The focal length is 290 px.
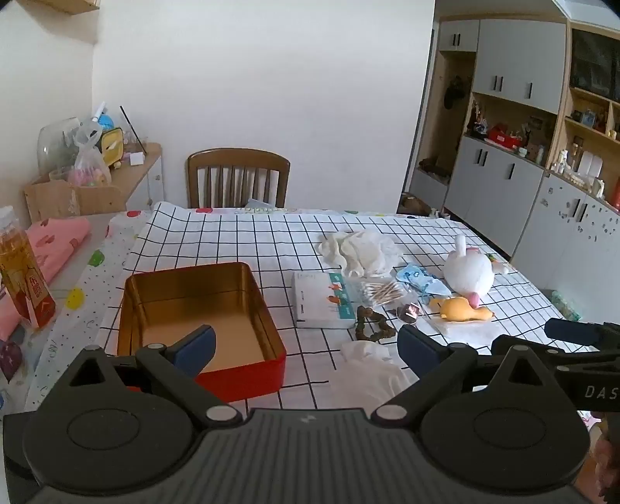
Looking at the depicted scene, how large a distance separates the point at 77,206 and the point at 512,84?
287.7cm

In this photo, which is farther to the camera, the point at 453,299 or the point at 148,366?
the point at 453,299

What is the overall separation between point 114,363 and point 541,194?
247.9cm

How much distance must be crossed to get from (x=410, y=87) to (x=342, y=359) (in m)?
1.45

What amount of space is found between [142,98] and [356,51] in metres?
0.99

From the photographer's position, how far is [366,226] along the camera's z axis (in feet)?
2.34

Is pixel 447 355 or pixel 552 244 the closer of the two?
pixel 447 355

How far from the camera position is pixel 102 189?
59.9cm

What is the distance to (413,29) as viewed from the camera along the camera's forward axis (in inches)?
42.07

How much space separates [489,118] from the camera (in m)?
2.23

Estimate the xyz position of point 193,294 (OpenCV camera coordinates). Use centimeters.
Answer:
(-16.9, 5.4, 40.9)

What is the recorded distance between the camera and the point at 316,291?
0.44 metres

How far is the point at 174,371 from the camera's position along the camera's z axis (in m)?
0.07

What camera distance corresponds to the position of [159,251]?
510mm

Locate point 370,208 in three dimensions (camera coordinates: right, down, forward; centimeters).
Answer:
(36.1, -28.0, 160.7)

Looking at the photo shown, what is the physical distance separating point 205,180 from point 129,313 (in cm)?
100.6

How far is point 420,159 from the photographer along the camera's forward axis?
10.214 feet

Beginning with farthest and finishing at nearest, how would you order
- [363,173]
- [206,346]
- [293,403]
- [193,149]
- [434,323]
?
[363,173] → [193,149] → [434,323] → [293,403] → [206,346]

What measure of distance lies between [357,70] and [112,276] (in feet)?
4.30

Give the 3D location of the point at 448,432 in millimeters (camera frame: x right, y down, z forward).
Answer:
(30, 37, 48)

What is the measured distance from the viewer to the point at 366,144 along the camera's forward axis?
138.4 cm

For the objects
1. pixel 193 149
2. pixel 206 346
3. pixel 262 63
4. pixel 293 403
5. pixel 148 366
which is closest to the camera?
pixel 148 366
